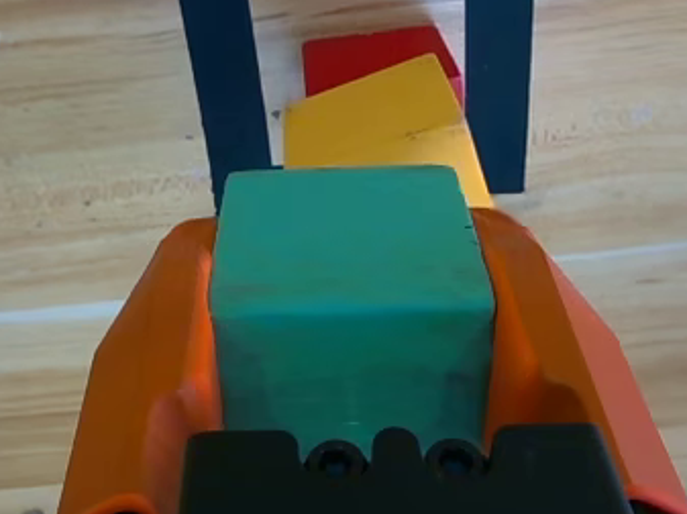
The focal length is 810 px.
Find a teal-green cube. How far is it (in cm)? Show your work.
Pixel: (349, 280)
Edges: (213, 314), (494, 306)
Span in the image = sqrt((494 - 213)^2 + (314 - 306)^2) = 281 px
Physical span: about 3.9 cm
Distance from the camera = focal length * physical span / span in the image = 810 * 3.9 / 281 = 11.2 cm
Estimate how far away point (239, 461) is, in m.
0.076
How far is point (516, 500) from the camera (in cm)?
7.1
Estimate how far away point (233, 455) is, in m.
0.077
